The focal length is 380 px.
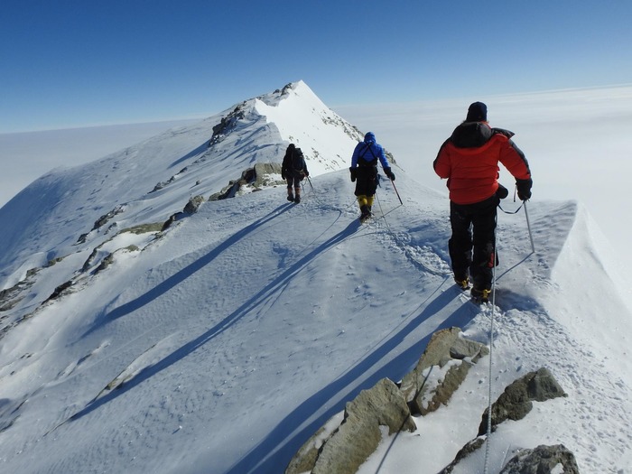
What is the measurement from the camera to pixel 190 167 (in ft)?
127

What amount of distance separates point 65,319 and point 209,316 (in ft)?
22.9

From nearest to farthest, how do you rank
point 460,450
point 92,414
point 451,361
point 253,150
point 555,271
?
point 460,450
point 451,361
point 555,271
point 92,414
point 253,150

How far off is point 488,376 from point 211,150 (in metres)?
41.7

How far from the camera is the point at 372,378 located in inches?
172

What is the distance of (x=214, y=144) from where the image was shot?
1784 inches

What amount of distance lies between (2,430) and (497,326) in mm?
10154

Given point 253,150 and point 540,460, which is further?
point 253,150

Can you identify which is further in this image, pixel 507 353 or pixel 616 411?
pixel 507 353

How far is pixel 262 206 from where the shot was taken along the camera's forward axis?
42.1ft

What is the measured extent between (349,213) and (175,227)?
728 cm

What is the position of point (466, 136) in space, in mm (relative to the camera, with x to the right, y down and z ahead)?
(1803, -1202, 4531)

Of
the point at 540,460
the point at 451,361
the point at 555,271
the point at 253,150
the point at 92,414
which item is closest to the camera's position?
the point at 540,460

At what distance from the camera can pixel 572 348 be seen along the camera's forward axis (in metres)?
4.19

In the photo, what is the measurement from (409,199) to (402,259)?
11.6ft

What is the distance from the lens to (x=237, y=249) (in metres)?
10.2

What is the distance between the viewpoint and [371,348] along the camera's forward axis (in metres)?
4.97

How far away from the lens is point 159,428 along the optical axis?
18.0 feet

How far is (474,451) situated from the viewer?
301 centimetres

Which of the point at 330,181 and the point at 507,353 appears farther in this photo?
the point at 330,181

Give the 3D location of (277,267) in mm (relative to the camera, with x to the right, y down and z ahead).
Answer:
(-873, 699, 8602)

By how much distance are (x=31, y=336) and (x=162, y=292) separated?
5544mm

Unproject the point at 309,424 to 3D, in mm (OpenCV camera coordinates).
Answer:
(-72, 1992, 4008)
